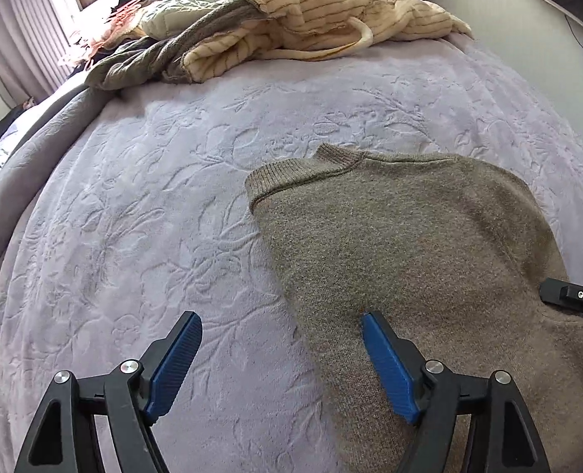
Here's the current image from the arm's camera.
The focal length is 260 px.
What's the depth to the surface at 241,147, in cm? No need to be exact. roughly 21cm
What's the depth to the surface at 482,268, in cm? No need to be exact. roughly 12cm
What's the depth to the surface at 446,308, in cm? No need to be exact. roughly 11cm
What's the depth to the surface at 232,264, in cm? No need to be exact. roughly 16cm
What's the depth to the surface at 450,246, in cm? No need to be exact. roughly 13cm
What's the depth to the surface at 380,147, in cm? No need to be exact. roughly 20cm
